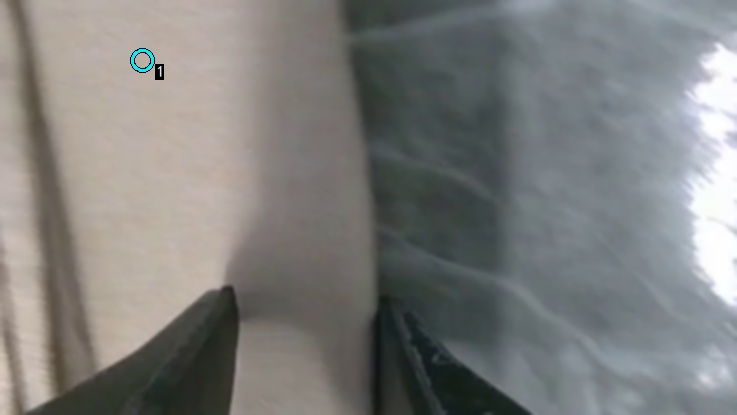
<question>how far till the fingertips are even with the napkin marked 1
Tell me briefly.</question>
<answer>3.2 centimeters forward.</answer>
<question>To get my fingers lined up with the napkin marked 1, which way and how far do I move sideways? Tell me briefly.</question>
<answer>My estimate is 3.0 centimeters left.</answer>
